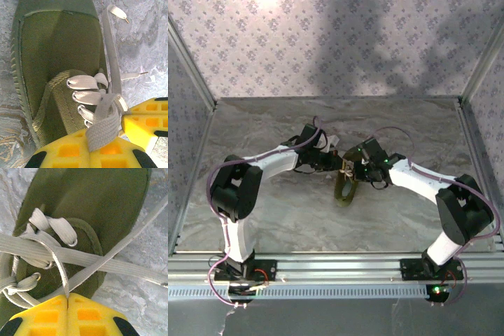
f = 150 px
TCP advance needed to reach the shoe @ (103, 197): 4.5 cm
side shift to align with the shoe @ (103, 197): right 2.7 cm
